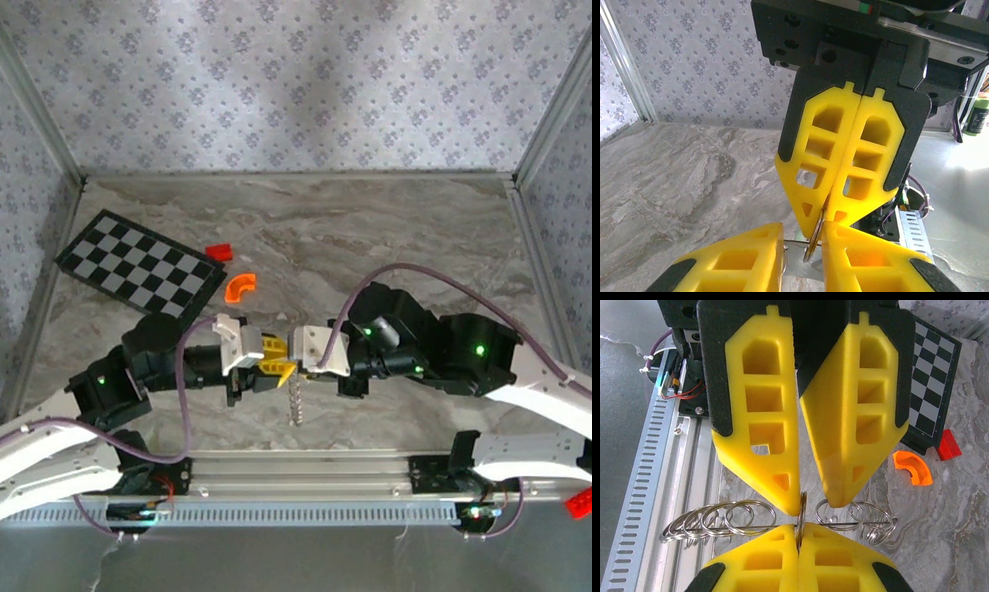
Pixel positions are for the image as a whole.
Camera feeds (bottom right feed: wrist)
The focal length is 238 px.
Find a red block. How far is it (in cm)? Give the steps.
Position in the image: (948, 444)
Edge pixels: (942, 435), (952, 458)
Apparent size = sqrt((952 - 942)^2 + (458 - 435)^2) = 25 px
Actual size ≈ 4.9 cm
Depth = focal length * actual size / apparent size = 238 * 4.9 / 25 = 46.6 cm
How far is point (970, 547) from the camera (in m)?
0.439
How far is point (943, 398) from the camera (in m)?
0.522
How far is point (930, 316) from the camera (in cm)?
70.6
